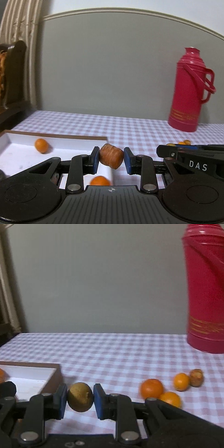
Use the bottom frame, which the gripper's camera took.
Input: Determine whether the small greenish-brown round fruit seen at <80, 397> is located at a distance greater than 6 cm from the camera. True or false?
Output: True.
Input: Does the tall red flask seen at <210, 283> lie farther from the camera than the brown nut-like fruit seen at <196, 377>? True or false?
Output: True.
Input: Which one is deeper in the image, point <196, 355> or point <66, 236>?
Output: Point <66, 236>.
Input: Which sits in front relative to the camera, point <49, 301> or point <185, 242>?
Output: Point <185, 242>.
Input: Depth-wise, point <176, 436> or point <14, 339>: which comes first?
Output: Point <176, 436>.
Input: From the camera, how far is point <179, 353>, in centimeters? No need to be exact.
Output: Approx. 41 cm.
